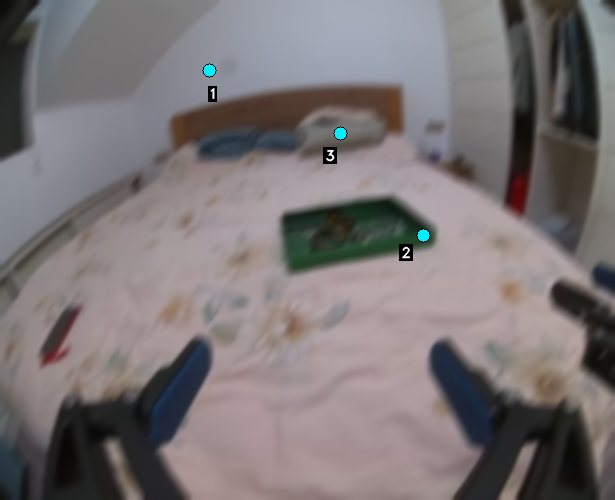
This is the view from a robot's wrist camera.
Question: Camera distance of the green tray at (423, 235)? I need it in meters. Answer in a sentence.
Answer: The camera sees the green tray at (423, 235) at a depth of 0.5 m.

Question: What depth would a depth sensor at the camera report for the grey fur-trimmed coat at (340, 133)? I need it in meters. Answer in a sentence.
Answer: The grey fur-trimmed coat at (340, 133) is at a depth of 1.4 m.

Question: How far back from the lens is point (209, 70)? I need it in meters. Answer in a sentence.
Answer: From the look of it, point (209, 70) is 1.6 m from the camera.

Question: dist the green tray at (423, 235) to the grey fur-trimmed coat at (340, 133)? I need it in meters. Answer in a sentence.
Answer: A straight line from the green tray at (423, 235) to the grey fur-trimmed coat at (340, 133) would be 1.1 m long.

